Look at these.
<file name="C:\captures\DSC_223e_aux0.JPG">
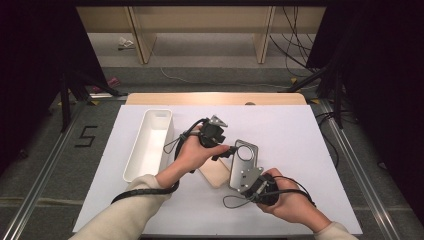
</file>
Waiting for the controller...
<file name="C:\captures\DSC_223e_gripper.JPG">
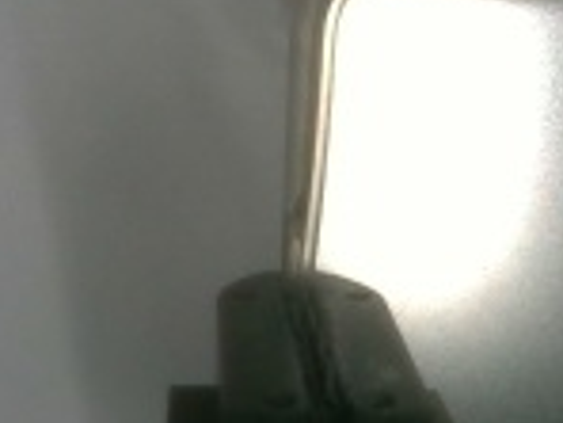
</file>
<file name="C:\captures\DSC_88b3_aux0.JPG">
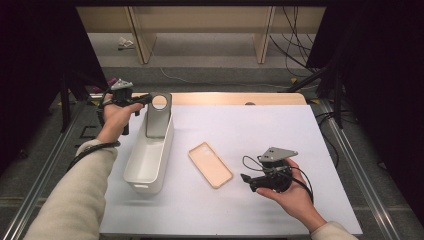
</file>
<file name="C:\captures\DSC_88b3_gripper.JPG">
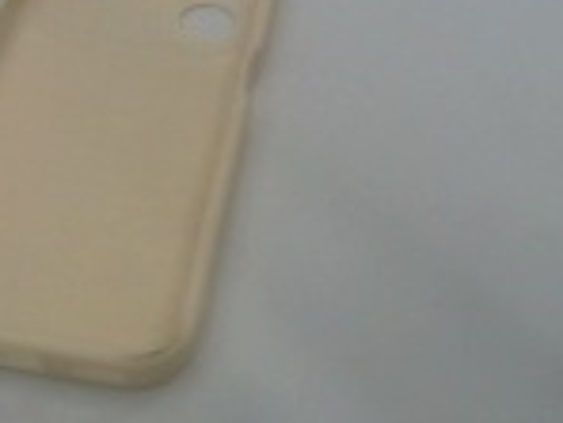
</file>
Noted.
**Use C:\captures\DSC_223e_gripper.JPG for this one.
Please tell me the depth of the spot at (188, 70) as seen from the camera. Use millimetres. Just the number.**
177

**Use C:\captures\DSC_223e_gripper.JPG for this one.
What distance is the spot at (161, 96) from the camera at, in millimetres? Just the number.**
174

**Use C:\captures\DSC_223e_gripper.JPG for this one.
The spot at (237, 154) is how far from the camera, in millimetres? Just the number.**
176

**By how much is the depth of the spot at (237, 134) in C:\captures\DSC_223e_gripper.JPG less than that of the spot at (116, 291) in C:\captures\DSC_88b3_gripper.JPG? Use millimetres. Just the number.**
27

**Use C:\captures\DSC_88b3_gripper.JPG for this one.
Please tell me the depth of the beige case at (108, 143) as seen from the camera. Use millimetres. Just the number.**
234

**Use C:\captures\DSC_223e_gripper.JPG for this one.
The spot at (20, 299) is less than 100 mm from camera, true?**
no

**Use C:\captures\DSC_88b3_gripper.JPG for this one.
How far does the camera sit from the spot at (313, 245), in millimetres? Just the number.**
218

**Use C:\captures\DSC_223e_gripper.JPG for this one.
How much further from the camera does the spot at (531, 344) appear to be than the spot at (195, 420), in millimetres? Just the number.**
28

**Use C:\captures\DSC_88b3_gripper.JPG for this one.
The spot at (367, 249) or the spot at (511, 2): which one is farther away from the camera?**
spot at (511, 2)

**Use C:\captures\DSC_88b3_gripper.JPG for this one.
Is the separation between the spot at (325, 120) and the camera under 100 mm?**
no

